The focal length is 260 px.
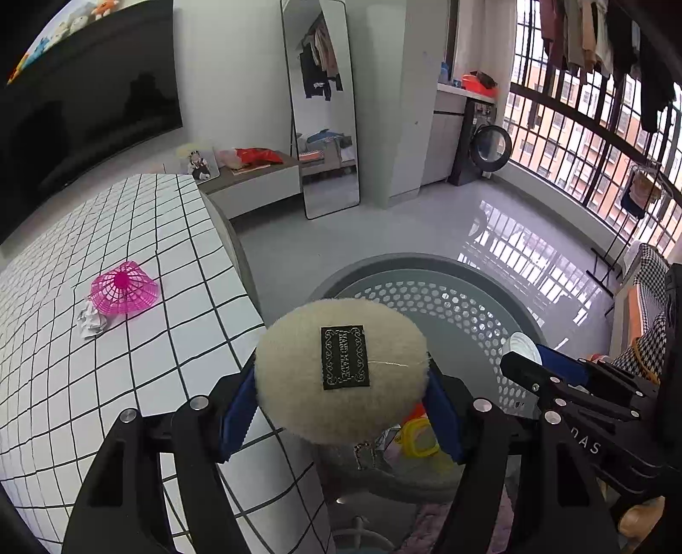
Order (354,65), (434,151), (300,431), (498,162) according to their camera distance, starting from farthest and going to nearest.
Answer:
(498,162) → (434,151) → (354,65) → (300,431)

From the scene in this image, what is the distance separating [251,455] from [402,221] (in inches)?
64.59

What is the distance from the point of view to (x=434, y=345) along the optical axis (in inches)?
14.40

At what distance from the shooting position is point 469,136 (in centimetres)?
172.6

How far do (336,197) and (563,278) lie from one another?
1.70m

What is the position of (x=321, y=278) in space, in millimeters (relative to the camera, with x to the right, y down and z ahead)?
(-97, -32, 1252)

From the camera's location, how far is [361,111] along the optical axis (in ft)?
4.51

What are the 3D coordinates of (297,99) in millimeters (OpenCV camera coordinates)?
(-236, -1000, 1138)

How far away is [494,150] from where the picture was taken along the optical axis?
76.32 inches

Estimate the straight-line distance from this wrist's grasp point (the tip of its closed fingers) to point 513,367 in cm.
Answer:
11.7

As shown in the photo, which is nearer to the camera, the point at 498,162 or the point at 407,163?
the point at 407,163

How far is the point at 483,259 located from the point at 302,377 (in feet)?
5.25

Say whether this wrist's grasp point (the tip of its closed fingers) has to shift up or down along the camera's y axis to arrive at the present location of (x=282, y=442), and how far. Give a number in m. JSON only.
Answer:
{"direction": "down", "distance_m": 0.066}

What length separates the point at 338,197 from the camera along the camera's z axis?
5.370ft

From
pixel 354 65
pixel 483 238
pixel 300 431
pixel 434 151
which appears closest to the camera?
pixel 300 431

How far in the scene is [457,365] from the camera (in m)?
0.34

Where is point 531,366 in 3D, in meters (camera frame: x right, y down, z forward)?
(0.121, 0.052, 0.128)

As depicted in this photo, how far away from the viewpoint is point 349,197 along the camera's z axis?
168.2 cm

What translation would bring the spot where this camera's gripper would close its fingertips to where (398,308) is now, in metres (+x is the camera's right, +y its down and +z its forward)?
(0.078, -0.003, 0.219)

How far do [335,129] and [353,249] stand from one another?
75.1 cm

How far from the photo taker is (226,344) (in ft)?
0.59

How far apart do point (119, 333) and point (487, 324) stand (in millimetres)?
411

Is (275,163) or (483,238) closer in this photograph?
(275,163)

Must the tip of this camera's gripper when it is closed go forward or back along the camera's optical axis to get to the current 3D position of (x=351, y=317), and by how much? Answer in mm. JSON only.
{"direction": "back", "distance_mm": 30}

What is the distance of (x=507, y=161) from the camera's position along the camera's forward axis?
190.0 centimetres

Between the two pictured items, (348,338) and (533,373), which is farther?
(533,373)

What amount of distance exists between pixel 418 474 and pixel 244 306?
36.7 centimetres
